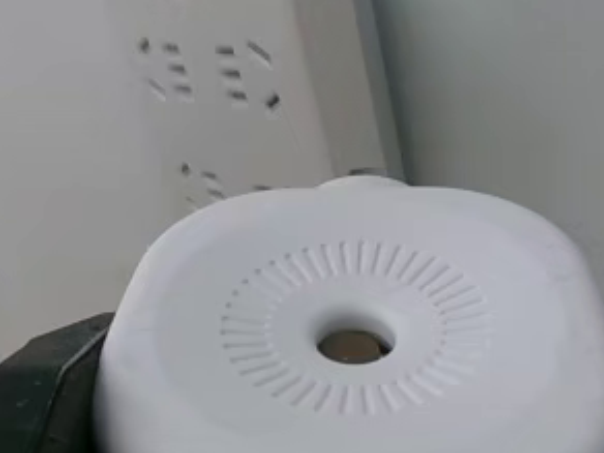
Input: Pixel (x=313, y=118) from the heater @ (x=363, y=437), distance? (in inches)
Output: Roughly 6.1 in.
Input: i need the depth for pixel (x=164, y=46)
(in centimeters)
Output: Roughly 25.5 cm.
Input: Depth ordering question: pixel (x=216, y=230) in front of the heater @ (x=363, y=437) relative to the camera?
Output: Nope.
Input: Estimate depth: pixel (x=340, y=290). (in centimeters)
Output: Roughly 9.4 cm.
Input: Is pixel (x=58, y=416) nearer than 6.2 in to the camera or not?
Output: Yep.
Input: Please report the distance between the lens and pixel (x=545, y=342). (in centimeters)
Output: Roughly 8.3 cm.
